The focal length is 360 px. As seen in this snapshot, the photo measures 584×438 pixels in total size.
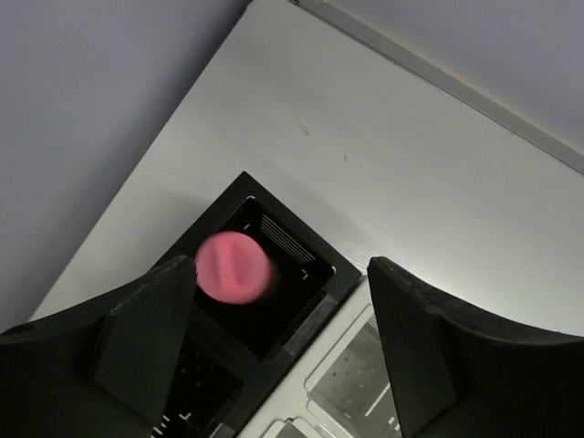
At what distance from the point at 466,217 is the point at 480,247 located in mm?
36

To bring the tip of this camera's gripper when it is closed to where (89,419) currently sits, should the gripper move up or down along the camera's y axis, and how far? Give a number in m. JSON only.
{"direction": "down", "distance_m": 0.026}

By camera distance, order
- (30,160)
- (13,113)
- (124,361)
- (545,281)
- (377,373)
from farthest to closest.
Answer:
(545,281)
(377,373)
(30,160)
(13,113)
(124,361)

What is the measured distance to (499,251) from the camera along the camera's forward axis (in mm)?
396

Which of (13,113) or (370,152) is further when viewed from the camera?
(370,152)

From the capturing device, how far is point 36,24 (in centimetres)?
21.0

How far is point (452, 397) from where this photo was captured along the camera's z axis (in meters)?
0.071

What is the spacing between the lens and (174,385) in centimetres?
22.2

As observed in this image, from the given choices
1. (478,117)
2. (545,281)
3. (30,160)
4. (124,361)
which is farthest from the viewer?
(478,117)

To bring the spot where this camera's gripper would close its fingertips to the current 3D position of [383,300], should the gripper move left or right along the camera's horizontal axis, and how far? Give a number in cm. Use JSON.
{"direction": "right", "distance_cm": 3.7}

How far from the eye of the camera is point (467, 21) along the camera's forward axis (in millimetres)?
386

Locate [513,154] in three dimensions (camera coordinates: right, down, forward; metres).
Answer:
(0.261, -0.083, 0.422)

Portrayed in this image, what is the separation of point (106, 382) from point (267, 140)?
12.95 inches

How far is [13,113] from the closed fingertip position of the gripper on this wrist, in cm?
21.0

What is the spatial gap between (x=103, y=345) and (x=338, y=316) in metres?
0.174

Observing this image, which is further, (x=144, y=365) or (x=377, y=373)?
(x=377, y=373)

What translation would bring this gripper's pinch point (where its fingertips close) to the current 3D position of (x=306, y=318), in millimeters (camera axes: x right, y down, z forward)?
(13, 45, 82)

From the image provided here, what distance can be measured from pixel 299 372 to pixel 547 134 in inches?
17.43

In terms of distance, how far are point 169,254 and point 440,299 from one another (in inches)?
6.97

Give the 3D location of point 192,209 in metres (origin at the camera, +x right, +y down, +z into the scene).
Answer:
(-0.103, -0.015, 0.361)

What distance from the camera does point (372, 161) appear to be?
39.6 centimetres

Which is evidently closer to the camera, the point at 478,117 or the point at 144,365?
the point at 144,365

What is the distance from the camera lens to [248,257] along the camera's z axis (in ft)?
0.690

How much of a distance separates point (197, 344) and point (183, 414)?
4.3 centimetres

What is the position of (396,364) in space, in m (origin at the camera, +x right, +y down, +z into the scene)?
(0.032, 0.043, 0.110)

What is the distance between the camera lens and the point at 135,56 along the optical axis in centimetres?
30.6

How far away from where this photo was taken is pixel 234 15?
16.41 inches
